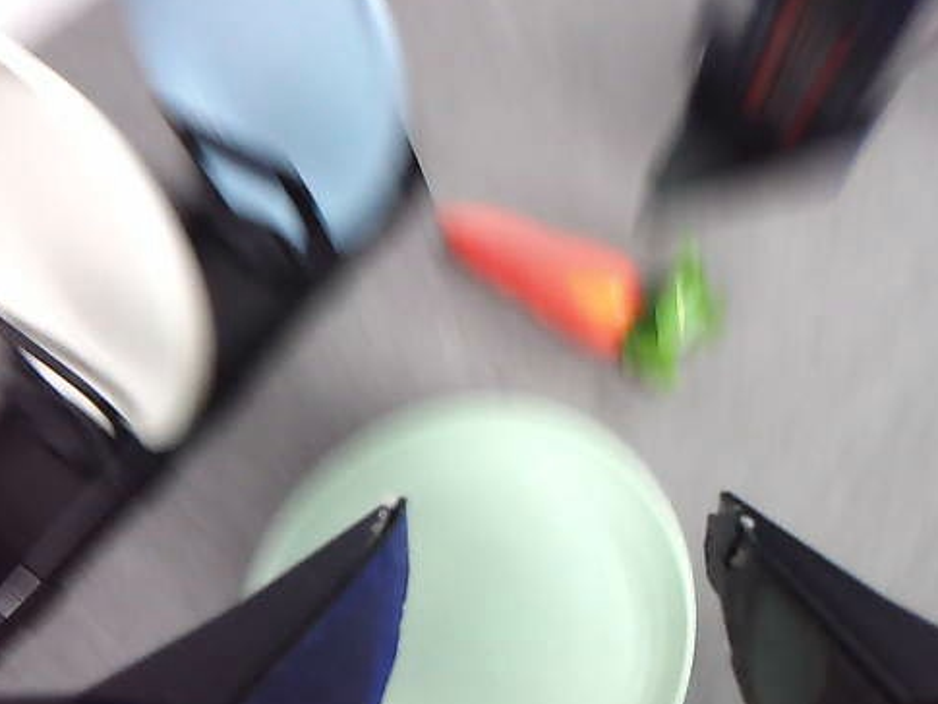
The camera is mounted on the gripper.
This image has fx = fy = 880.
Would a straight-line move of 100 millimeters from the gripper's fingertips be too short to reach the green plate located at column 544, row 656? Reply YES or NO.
YES
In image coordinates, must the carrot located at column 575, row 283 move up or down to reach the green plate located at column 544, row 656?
Down
